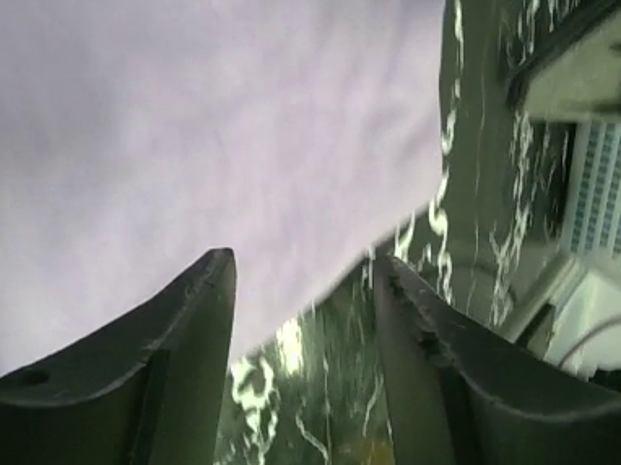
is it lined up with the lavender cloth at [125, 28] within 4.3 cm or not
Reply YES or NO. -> NO.
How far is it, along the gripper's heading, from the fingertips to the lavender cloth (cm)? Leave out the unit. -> 6.9
